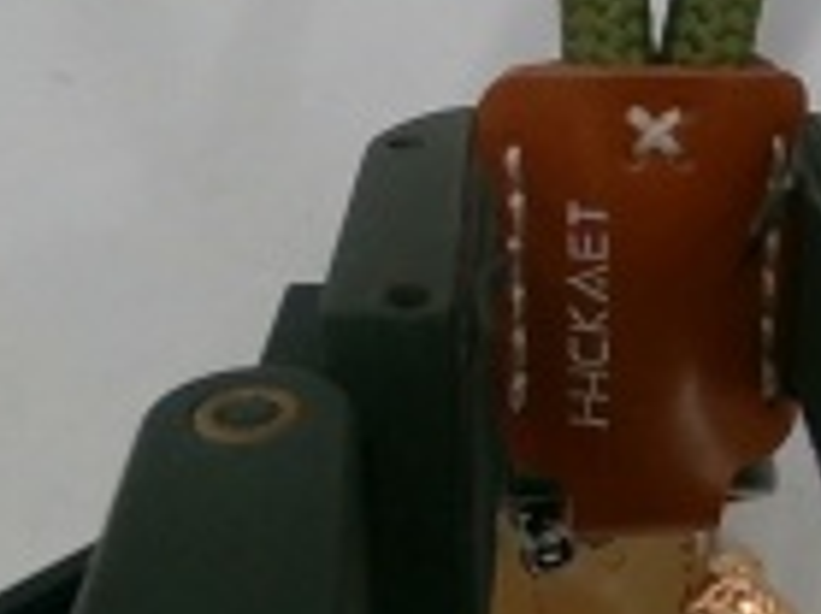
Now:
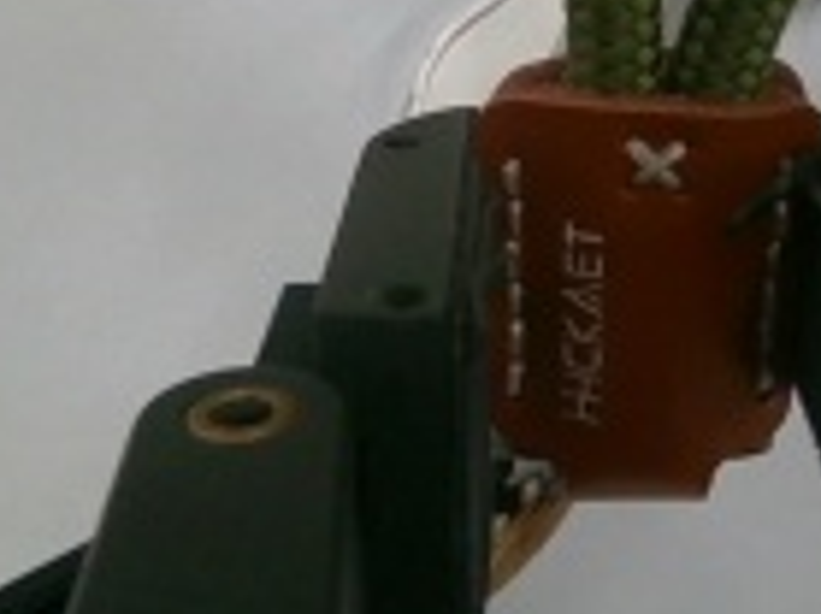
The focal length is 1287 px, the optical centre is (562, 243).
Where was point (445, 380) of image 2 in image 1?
on the gripper
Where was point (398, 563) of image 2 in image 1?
on the gripper
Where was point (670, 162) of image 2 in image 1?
moved
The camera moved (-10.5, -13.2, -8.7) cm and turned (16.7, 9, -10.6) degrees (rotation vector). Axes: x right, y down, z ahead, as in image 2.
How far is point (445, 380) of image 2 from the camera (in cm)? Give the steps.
Match in image 1: it moves with the camera, so can't triangulate
Estimated depth ≈ 7.7 cm
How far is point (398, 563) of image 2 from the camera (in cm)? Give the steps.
Match in image 1: it moves with the camera, so can't triangulate
Estimated depth ≈ 8.0 cm
